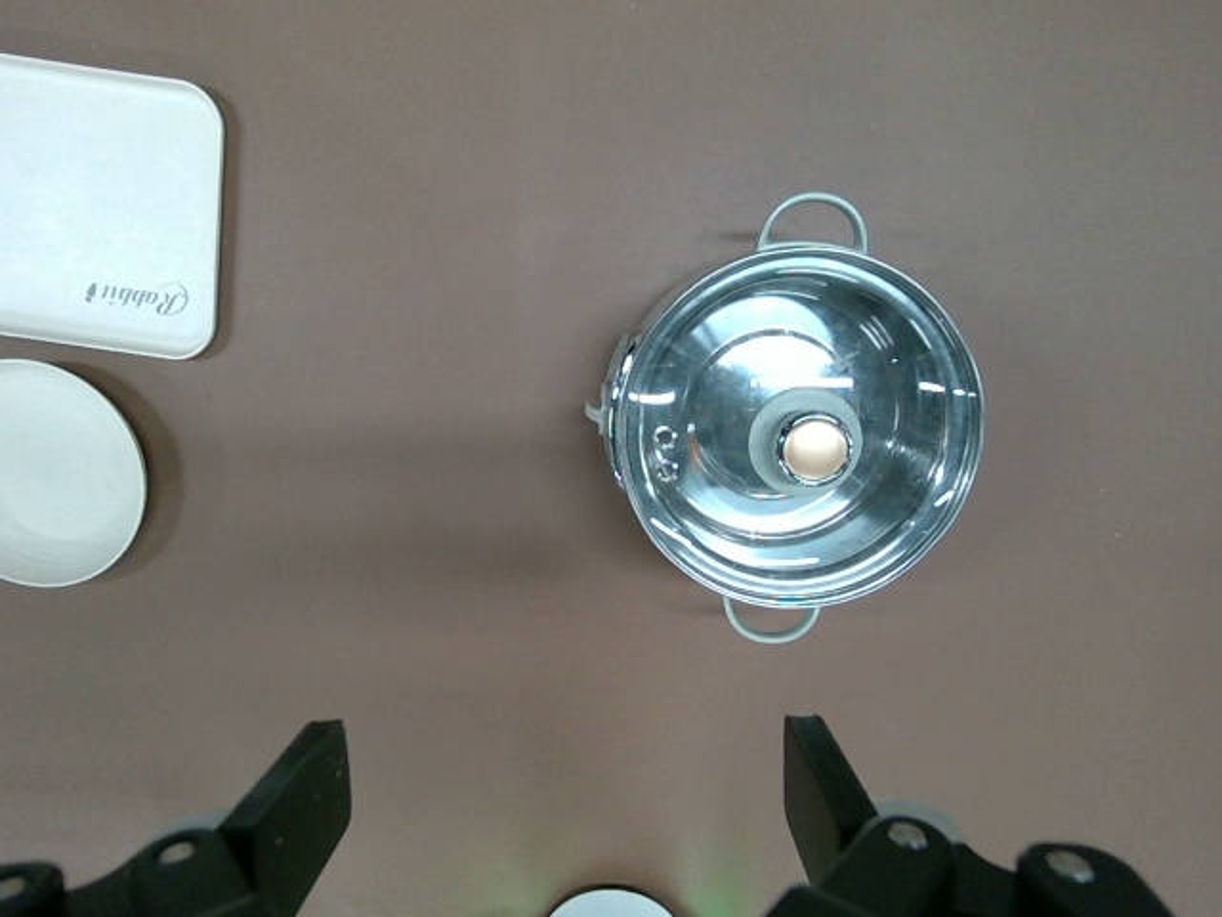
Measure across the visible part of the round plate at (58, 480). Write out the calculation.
Actual size ~ 18.3 cm
Edge pixels: (74, 375), (74, 583)
Size in pixels = 583 - 375 = 208 px
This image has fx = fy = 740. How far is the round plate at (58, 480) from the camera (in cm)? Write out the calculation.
Distance = focal length * actual size / size in pixels = 740 * 18.3 / 208 = 65.1 cm
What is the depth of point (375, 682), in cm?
67.3
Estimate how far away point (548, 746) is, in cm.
67.8
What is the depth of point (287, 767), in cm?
12.9
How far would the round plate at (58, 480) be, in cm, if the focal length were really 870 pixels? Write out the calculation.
Distance = focal length * actual size / size in pixels = 870 * 18.3 / 208 = 76.5 cm
